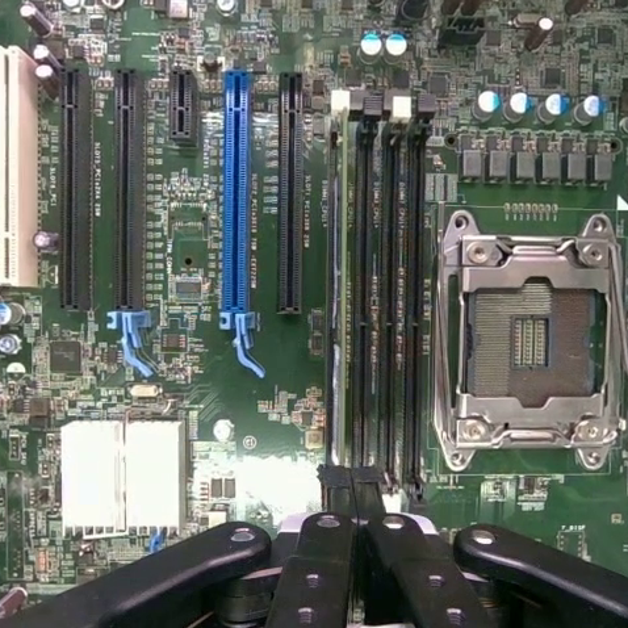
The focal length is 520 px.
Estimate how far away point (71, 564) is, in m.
0.203
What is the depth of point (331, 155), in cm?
20.1
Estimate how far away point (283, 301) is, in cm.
19.9
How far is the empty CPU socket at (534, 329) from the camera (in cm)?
20.5
